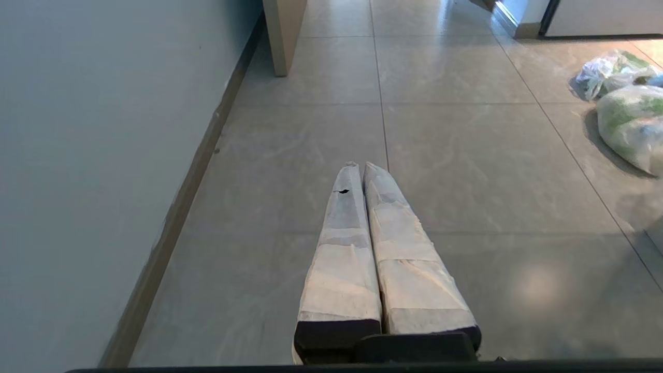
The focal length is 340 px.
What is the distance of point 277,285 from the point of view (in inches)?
32.46

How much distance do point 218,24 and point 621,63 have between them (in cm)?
152.2

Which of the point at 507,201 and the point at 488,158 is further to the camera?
the point at 488,158

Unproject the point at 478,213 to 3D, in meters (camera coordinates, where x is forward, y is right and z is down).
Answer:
(0.951, 0.422, 0.060)

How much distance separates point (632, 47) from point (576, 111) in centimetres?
69.4

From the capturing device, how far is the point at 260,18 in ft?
5.957

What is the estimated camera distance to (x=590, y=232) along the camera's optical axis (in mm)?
891

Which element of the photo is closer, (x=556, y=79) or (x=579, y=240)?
(x=579, y=240)

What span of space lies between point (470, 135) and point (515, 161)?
174 mm

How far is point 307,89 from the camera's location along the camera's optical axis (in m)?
1.415

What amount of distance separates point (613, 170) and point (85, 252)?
1.408m

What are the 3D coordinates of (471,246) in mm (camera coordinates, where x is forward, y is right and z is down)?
(879, 372, 143)

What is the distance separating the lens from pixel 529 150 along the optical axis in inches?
43.99

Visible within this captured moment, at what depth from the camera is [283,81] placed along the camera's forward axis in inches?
57.71

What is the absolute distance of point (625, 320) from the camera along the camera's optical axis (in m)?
0.737

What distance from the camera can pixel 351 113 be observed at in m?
1.291

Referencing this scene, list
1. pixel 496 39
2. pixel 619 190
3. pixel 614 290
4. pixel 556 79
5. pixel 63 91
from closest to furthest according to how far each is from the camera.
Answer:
pixel 63 91, pixel 614 290, pixel 619 190, pixel 556 79, pixel 496 39

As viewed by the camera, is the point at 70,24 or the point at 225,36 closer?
the point at 70,24

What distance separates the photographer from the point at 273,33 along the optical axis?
52.83 inches

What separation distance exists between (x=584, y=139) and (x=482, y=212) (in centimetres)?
53.2

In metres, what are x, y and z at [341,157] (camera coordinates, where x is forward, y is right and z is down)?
(1.126, 0.038, -0.116)

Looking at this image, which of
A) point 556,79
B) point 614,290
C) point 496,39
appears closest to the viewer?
point 614,290

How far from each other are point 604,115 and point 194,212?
4.498 ft
